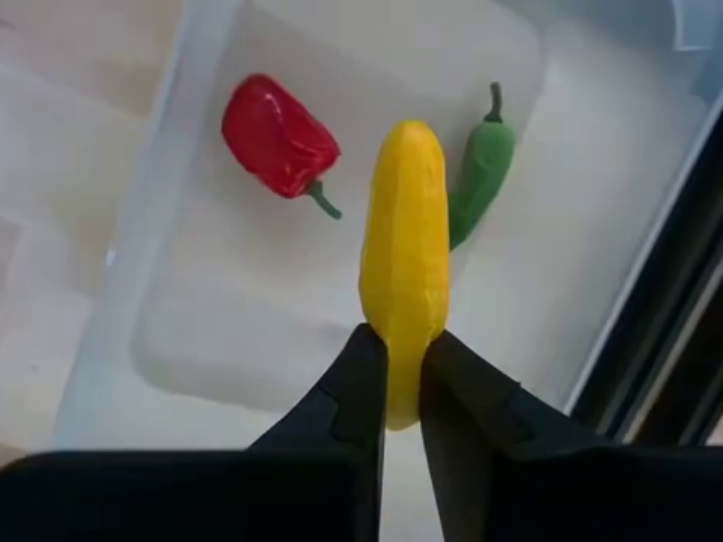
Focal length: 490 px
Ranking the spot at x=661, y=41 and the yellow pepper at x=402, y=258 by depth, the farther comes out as the spot at x=661, y=41.
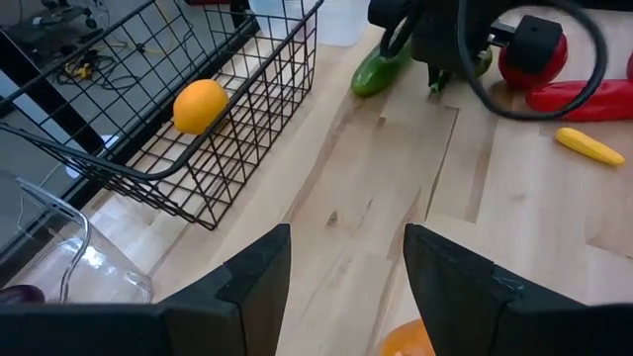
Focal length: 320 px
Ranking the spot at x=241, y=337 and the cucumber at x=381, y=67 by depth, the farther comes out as the cucumber at x=381, y=67.
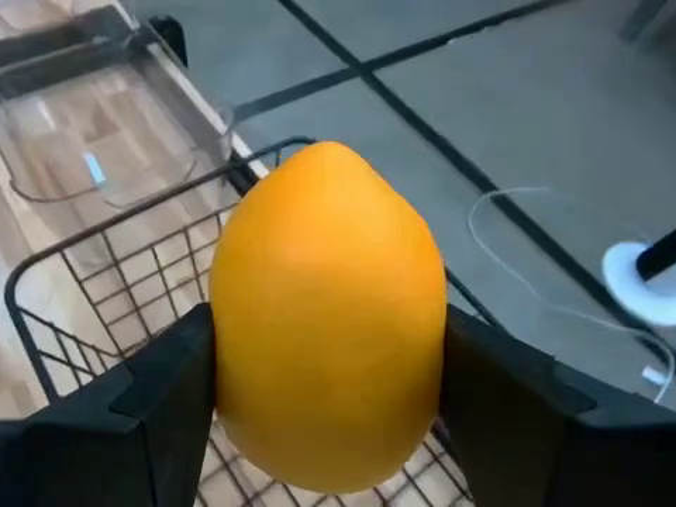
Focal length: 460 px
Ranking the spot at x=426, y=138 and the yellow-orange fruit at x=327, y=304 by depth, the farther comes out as the spot at x=426, y=138.
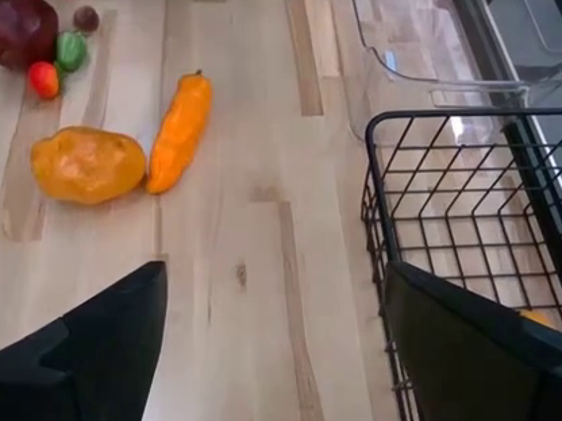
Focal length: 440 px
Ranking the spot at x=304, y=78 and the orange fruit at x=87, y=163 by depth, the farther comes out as the spot at x=304, y=78.
